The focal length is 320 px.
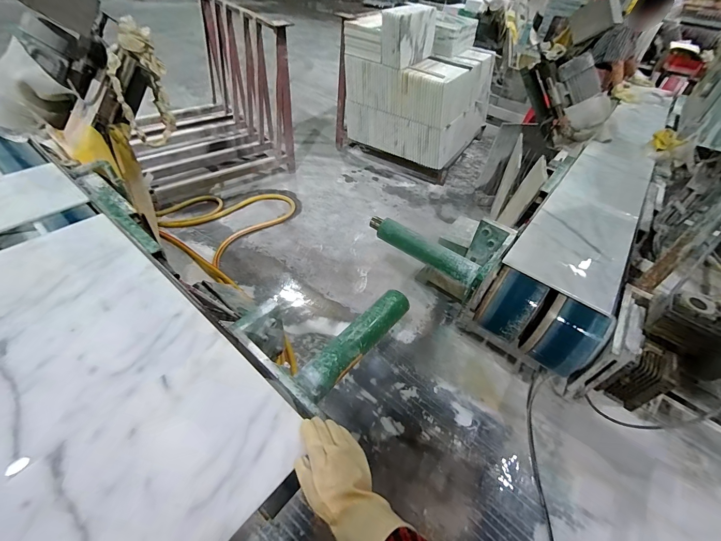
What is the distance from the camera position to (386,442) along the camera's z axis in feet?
4.219

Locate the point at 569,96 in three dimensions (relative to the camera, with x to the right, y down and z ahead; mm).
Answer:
(1095, -908, 1696)

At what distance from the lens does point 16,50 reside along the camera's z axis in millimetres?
1082

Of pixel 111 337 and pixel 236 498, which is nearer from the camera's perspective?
pixel 236 498

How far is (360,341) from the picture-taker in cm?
85.5

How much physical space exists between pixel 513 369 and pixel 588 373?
28.09 inches

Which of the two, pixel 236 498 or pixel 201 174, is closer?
pixel 236 498

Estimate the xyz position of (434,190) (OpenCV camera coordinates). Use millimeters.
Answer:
(594, -644, 2609)

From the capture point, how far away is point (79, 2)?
3.722 feet

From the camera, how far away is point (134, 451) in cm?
53.7

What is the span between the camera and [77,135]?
1.223 m

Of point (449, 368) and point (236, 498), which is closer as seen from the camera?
point (236, 498)

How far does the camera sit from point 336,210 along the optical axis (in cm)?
231.3

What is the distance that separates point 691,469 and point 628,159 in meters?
1.381

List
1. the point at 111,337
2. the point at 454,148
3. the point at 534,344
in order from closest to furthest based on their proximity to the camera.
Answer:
1. the point at 111,337
2. the point at 534,344
3. the point at 454,148

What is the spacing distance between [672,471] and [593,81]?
1.797 metres

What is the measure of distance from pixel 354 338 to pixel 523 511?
0.973 m

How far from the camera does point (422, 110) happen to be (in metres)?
2.328

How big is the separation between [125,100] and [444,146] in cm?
196.7

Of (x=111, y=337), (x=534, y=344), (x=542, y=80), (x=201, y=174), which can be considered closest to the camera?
(x=111, y=337)

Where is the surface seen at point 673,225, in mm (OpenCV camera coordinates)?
(1146, -166, 1186)

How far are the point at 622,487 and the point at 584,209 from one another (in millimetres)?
1052

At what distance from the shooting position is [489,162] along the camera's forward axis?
236.5cm
